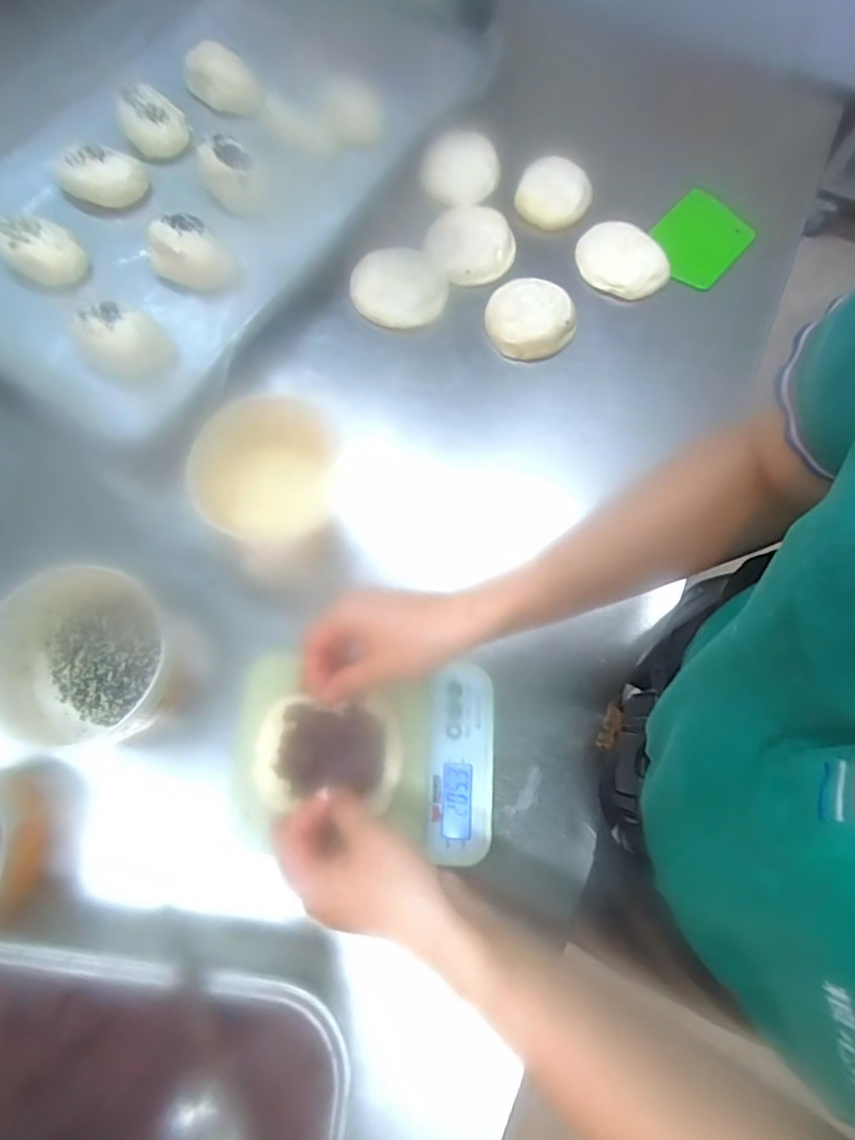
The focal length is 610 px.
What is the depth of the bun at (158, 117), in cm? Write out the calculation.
Opposite edges: (120, 91), (182, 154)
Actual span ≈ 9.7 cm
Span in the image = √((182 − 120)² + (154 − 91)²) = 88 px
Depth = focal length × actual span / span in the image = 610 × 9.7 / 88 = 67.2 cm
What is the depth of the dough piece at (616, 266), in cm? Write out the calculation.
Opposite edges: (575, 262), (669, 262)
Actual span ≈ 9.9 cm
Span in the image = 669 − 575 = 94 px
Depth = focal length × actual span / span in the image = 610 × 9.9 / 94 = 64.2 cm
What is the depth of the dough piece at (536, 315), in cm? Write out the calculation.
Opposite edges: (484, 320), (576, 320)
Actual span ≈ 9.3 cm
Span in the image = 576 − 484 = 92 px
Depth = focal length × actual span / span in the image = 610 × 9.3 / 92 = 61.7 cm
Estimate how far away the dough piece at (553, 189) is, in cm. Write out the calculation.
Opposite edges: (514, 193), (592, 193)
Actual span ≈ 8.6 cm
Span in the image = 592 − 514 = 78 px
Depth = focal length × actual span / span in the image = 610 × 8.6 / 78 = 67.3 cm
